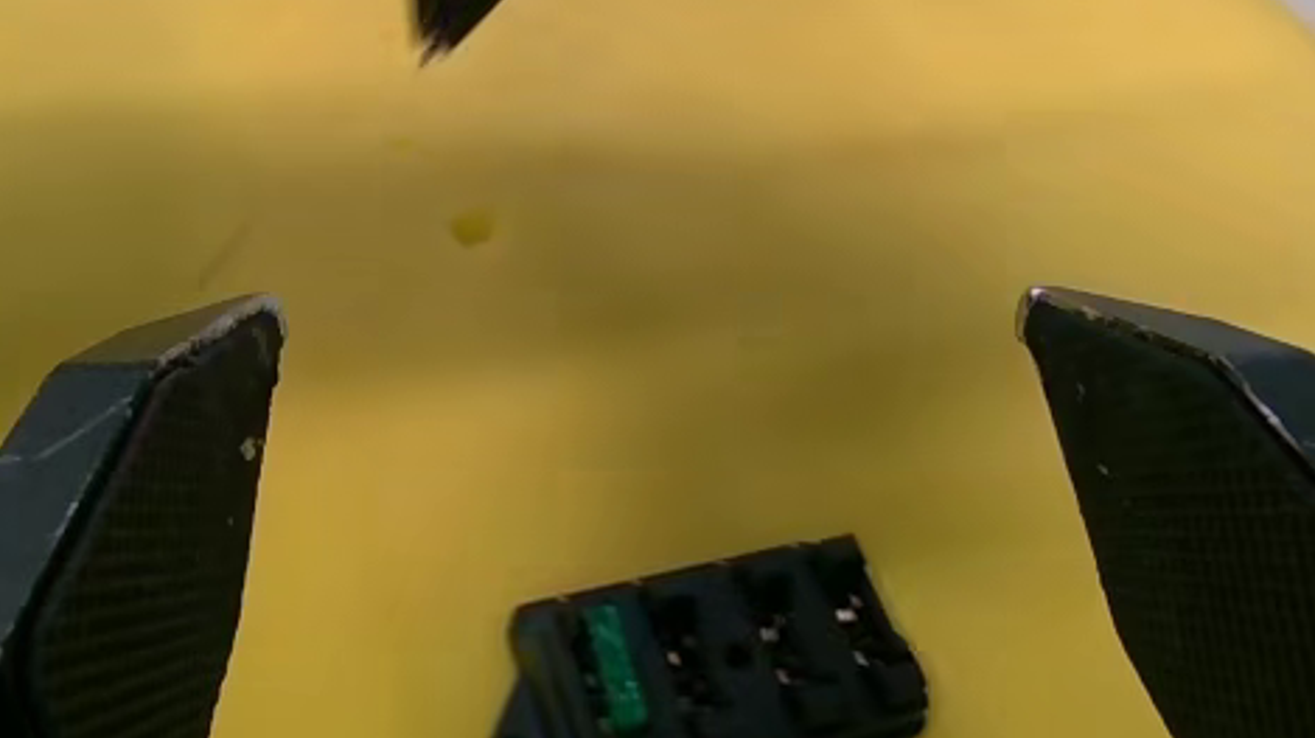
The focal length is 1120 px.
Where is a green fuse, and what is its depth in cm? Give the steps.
Pixel: (629, 716)
Endpoints: (601, 608), (632, 733)
Apparent size = √((632 − 601)² + (733 − 608)²) = 129 px
Physical size ≈ 2.0 cm
Distance = focal length × physical size / apparent size = 1120 × 2.0 / 129 = 17.4 cm
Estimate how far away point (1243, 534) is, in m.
0.072
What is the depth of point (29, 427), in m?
0.069
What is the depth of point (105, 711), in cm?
6.4
